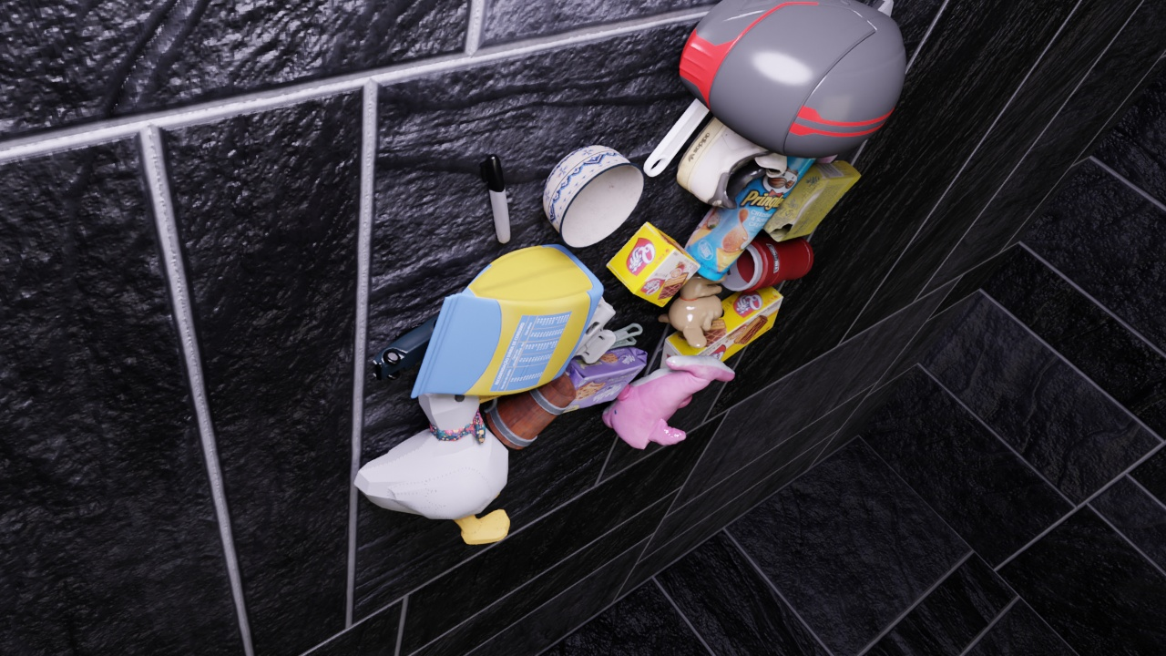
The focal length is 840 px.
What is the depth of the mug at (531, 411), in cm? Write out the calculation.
Edges: (492, 432), (576, 390)
Real size parallel to the image plane: about 13.3 cm
Size in pixels = sqrt((576 - 492)^2 + (432 - 390)^2) = 94 px
Distance = focal length * real size / size in pixels = 840 * 13.3 / 94 = 118.9 cm
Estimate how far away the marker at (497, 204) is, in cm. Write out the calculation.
Edges: (487, 156), (507, 242)
Real size parallel to the image plane: about 9.2 cm
Size in pixels = sqrt((507 - 487)^2 + (242 - 156)^2) = 88 px
Distance = focal length * real size / size in pixels = 840 * 9.2 / 88 = 87.8 cm
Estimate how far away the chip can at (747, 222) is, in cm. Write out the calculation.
Edges: (796, 157), (700, 276)
Real size parallel to the image plane: about 21.4 cm
Size in pixels = sqrt((796 - 700)^2 + (276 - 157)^2) = 153 px
Distance = focal length * real size / size in pixels = 840 * 21.4 / 153 = 117.5 cm
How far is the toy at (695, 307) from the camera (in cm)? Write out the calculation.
Edges: (722, 287), (683, 336)
Real size parallel to the image plane: about 9.8 cm
Size in pixels = sqrt((722 - 683)^2 + (336 - 287)^2) = 63 px
Distance = focal length * real size / size in pixels = 840 * 9.8 / 63 = 130.7 cm
